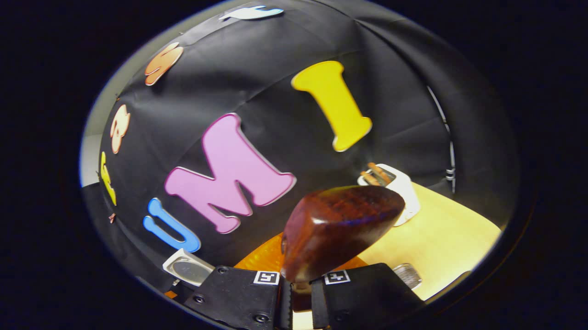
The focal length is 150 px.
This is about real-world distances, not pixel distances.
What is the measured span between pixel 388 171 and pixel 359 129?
0.648 feet

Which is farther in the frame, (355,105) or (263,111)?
(355,105)

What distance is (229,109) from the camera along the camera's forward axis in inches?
12.66

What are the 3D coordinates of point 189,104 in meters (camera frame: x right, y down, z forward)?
(-0.296, -0.207, 0.296)

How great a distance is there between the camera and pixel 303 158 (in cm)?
40.4

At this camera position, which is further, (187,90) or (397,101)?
(397,101)

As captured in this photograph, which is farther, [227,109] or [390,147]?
[390,147]

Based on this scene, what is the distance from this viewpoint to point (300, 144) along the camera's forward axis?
1.275 ft

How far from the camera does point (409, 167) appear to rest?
466 millimetres

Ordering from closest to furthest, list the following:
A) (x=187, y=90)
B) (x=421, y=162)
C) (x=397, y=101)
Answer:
(x=187, y=90) → (x=397, y=101) → (x=421, y=162)

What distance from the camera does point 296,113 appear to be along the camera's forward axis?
1.175 ft

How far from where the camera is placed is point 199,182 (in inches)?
13.81

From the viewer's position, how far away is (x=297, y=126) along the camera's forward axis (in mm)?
371

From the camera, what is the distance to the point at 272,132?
0.362 m

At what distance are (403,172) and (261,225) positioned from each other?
1.927ft

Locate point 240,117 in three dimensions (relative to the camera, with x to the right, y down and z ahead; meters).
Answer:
(-0.138, -0.150, 0.333)

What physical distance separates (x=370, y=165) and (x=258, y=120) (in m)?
0.398

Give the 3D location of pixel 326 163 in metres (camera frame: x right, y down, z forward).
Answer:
(0.094, -0.020, 0.428)

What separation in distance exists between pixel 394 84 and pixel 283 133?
43.0 cm

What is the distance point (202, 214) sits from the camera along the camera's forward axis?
0.380 meters

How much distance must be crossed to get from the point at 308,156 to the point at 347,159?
13.5cm

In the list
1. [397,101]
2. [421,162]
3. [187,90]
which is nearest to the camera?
[187,90]

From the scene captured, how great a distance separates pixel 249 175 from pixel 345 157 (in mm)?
289
